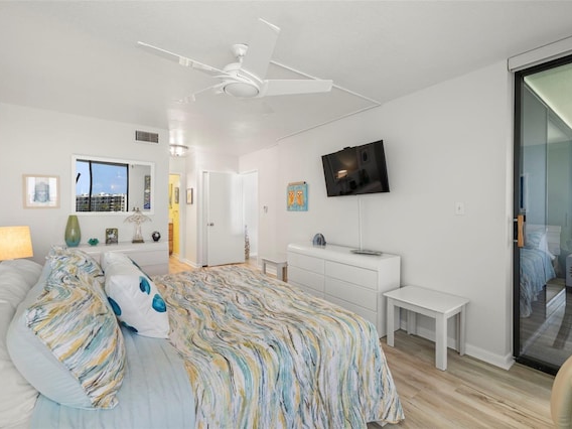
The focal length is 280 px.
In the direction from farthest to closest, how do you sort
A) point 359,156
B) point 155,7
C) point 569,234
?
point 359,156 > point 569,234 > point 155,7

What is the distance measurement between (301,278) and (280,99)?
7.36 ft

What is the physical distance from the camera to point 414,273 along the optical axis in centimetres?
296

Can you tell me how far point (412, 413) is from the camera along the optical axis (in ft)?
5.98

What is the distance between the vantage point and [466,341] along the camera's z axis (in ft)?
8.31

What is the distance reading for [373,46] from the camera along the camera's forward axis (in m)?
2.10

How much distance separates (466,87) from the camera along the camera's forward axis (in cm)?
250

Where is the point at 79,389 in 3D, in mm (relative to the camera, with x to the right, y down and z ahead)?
(-742, 629, 1055)

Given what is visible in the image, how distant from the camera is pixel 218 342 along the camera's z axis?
1506mm

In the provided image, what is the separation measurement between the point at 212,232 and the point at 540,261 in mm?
5450

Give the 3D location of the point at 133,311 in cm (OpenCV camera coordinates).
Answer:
(-81, 52, 155)

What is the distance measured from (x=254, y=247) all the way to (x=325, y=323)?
6101 mm

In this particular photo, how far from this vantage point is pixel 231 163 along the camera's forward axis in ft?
21.3

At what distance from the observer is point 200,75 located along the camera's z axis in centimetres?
255

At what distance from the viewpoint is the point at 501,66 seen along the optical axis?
2275 millimetres

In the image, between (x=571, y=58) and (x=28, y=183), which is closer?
(x=571, y=58)

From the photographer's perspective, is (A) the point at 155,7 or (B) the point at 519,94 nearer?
(A) the point at 155,7

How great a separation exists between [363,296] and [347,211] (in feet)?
4.01

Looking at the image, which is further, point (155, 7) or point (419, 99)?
point (419, 99)

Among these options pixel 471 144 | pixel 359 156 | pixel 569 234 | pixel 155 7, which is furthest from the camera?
pixel 359 156

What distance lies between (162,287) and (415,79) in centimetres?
298

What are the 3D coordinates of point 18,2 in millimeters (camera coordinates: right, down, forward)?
(-1579, -1257, 1757)

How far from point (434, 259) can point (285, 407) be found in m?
2.13
